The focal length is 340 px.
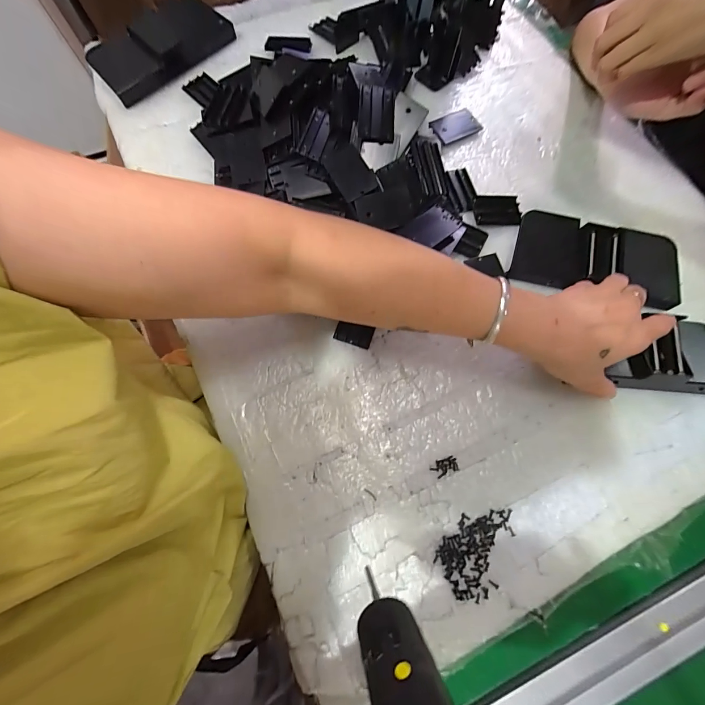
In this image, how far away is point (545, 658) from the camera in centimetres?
27.0

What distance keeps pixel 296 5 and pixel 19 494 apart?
1.997 feet

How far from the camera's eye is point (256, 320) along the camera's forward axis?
0.327m

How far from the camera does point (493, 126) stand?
0.404m

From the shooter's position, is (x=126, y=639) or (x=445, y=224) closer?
(x=126, y=639)

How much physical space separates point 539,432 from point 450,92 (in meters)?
0.406

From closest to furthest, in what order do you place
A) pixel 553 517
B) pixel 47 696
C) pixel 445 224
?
pixel 47 696 < pixel 553 517 < pixel 445 224

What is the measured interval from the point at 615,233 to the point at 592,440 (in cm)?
20.6

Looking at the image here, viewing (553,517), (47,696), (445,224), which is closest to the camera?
(47,696)

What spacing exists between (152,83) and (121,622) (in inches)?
20.14

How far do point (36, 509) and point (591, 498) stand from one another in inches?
14.68

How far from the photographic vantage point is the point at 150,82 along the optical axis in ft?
1.284

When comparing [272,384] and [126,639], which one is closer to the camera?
[126,639]

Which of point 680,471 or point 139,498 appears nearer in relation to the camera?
point 139,498

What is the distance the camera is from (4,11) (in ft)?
3.075

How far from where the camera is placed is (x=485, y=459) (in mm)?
302

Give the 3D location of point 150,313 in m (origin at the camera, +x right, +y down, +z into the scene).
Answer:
(-0.113, -0.022, 0.190)

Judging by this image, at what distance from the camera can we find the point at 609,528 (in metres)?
0.288

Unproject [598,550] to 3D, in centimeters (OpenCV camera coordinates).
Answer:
(20.5, 16.5, 28.3)

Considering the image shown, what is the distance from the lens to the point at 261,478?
0.960 ft

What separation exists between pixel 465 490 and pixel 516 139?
39.9cm

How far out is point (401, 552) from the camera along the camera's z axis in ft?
0.923

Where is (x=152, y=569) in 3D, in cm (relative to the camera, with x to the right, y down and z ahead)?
(-10.0, 10.9, 17.0)
